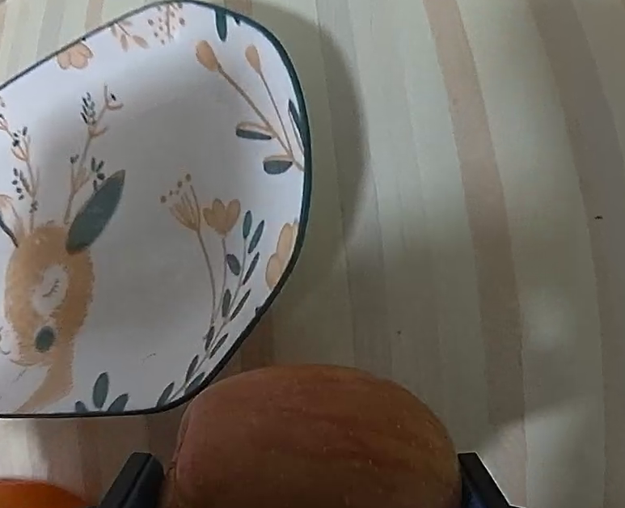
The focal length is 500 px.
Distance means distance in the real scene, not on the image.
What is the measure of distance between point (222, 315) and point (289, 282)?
26mm

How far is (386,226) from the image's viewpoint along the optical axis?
6.49 inches

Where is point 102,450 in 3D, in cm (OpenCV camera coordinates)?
(-9.0, 8.1, 18.8)

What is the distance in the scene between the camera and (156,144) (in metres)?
0.191

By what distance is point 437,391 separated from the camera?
0.495 ft

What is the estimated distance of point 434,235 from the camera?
0.159 metres

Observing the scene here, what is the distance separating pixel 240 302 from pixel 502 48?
0.129 meters

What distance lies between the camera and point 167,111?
19.1 cm

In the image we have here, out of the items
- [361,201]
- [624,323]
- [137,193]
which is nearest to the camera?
[624,323]

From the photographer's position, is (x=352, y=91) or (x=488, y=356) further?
(x=352, y=91)

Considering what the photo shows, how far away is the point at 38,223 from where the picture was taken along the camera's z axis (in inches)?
8.23

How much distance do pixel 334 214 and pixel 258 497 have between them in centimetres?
10.9

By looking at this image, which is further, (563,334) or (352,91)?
(352,91)

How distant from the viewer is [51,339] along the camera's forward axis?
0.194 m

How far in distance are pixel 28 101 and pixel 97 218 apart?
8.0cm

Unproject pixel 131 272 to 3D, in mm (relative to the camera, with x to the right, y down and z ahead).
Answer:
(-70, 6, 185)

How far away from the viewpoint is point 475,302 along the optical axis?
0.152 meters

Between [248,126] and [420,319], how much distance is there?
3.48 inches

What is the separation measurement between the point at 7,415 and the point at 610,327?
0.749 feet

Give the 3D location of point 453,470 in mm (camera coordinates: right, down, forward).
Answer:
(29, 42, 90)

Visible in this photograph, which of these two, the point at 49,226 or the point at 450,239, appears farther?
the point at 49,226

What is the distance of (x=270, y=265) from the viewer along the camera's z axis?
0.491 feet

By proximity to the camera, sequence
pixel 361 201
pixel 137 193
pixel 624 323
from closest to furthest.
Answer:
pixel 624 323, pixel 361 201, pixel 137 193
